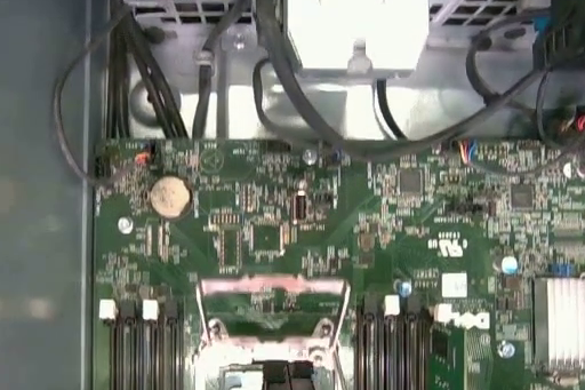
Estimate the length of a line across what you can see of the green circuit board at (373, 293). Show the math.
Real size: about 22.8 cm
Endpoints: (95, 293), (550, 293)
Size in the image = 550 - 95 = 455 px
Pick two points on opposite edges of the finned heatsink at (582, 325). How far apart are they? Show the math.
Real size: about 4.3 cm
Endpoints: (581, 278), (583, 365)
Size in the image = sqrt((583 - 581)^2 + (365 - 278)^2) = 87 px
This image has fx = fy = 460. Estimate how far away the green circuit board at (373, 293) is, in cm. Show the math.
Distance = focal length * real size / size in the image = 460 * 22.8 / 455 = 23.1 cm
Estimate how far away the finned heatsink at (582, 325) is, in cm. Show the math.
Distance = focal length * real size / size in the image = 460 * 4.3 / 87 = 22.7 cm
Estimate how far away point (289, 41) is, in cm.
15.4
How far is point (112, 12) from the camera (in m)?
0.237
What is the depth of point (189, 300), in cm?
23.0
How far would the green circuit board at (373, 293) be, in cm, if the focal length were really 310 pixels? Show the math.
Distance = focal length * real size / size in the image = 310 * 22.8 / 455 = 15.5 cm
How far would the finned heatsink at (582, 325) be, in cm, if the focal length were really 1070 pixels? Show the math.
Distance = focal length * real size / size in the image = 1070 * 4.3 / 87 = 52.9 cm
